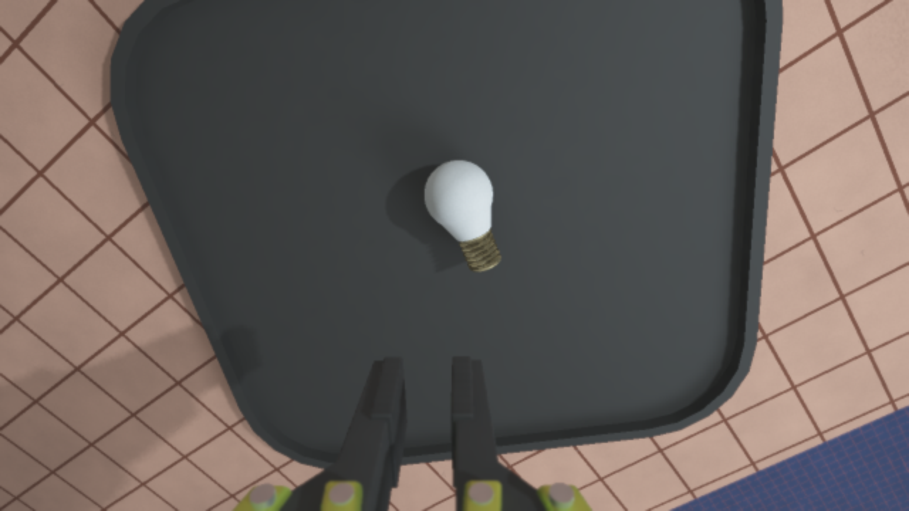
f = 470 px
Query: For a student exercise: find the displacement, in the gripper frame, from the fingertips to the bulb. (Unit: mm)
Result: It needs 11 mm right, 30 mm up and 80 mm forward.
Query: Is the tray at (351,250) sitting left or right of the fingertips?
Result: I'm going with left.
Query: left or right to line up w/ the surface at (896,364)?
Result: Right, that's it.
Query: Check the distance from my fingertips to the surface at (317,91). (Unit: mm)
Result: About 146 mm.
